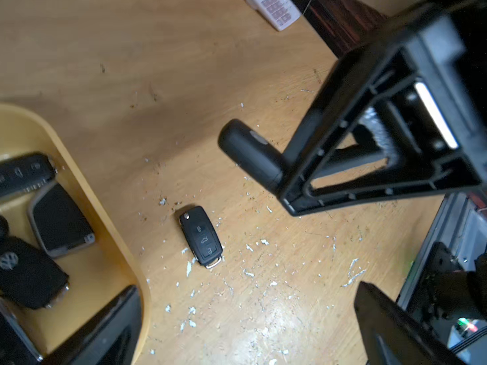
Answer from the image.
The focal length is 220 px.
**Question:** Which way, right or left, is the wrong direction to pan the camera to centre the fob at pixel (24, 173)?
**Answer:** right

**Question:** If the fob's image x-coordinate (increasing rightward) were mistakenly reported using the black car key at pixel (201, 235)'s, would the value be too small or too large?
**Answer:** too large

